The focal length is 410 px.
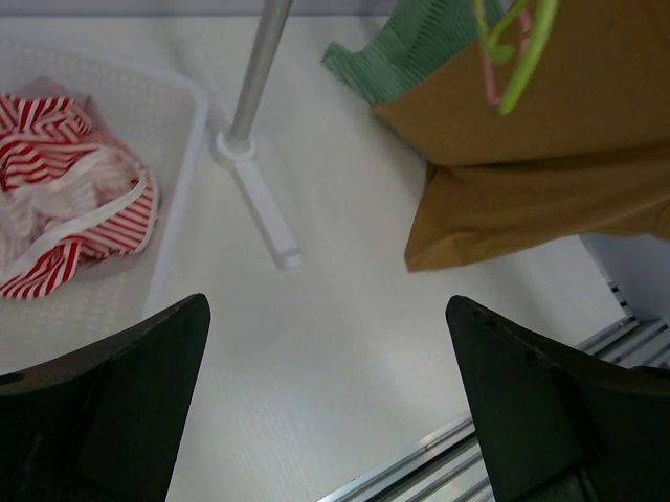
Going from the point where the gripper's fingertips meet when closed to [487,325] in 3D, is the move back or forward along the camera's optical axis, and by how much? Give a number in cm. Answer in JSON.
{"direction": "back", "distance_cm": 3.2}

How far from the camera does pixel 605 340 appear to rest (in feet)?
2.209

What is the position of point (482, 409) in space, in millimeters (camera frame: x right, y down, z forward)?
(43, 46, 121)

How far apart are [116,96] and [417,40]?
47.1 cm

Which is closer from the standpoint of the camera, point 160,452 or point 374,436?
point 160,452

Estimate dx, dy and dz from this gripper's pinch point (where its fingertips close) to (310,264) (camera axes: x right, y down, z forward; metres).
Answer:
(-0.033, -0.007, 0.392)

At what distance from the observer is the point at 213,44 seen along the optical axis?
628mm

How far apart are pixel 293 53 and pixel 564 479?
0.719 meters

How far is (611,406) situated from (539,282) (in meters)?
0.672

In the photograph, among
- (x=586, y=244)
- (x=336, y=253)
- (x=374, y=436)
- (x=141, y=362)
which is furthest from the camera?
(x=586, y=244)

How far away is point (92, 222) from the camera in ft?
1.180

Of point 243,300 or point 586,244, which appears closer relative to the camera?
point 243,300

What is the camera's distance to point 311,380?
484mm

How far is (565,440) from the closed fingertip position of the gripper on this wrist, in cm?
8.6

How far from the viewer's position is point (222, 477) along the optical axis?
1.365 feet

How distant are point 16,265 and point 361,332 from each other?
373mm

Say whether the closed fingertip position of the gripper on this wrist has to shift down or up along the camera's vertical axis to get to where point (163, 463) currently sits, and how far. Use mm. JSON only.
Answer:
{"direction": "down", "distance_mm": 39}

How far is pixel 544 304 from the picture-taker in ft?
2.153

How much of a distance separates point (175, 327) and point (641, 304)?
90.5 centimetres

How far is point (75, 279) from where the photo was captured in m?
0.426

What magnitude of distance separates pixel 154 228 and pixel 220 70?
1.005 feet

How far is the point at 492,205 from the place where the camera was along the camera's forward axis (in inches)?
21.11

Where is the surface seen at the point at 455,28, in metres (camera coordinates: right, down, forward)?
(0.178, -0.337, 0.602)

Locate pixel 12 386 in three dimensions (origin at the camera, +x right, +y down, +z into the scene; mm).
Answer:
(-56, 23, 70)

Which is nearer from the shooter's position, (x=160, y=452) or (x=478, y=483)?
(x=160, y=452)

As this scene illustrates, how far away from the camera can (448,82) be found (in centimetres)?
52.7

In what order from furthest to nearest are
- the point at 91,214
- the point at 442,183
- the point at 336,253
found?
1. the point at 442,183
2. the point at 336,253
3. the point at 91,214
